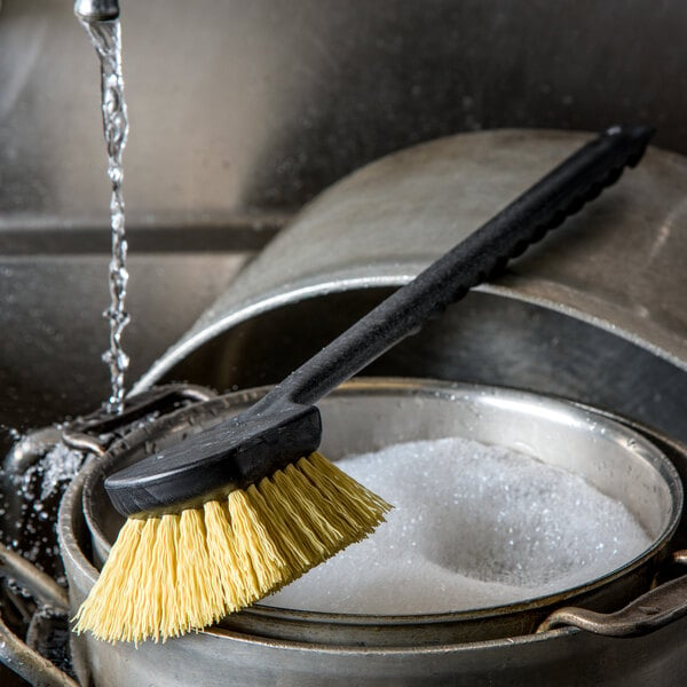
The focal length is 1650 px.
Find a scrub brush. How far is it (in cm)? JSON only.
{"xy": [273, 457], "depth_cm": 82.7}
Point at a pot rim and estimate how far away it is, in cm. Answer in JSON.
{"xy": [433, 392], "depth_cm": 104.4}
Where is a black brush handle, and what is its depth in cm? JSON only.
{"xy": [366, 342], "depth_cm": 93.6}
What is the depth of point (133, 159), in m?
1.50
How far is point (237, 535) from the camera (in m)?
0.80
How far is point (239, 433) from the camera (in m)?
0.82
